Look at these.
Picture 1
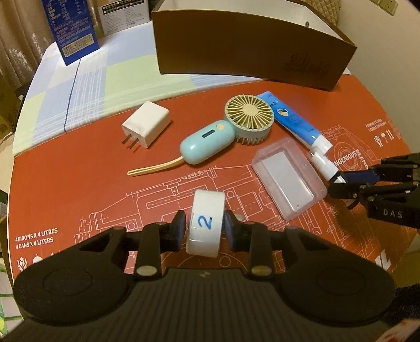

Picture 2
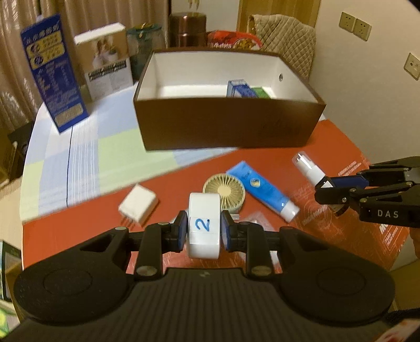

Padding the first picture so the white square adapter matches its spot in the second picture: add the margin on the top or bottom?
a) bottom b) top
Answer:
b)
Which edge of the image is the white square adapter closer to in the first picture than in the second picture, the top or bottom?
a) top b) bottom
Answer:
a)
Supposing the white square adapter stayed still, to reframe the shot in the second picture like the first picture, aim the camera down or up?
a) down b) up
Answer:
a)
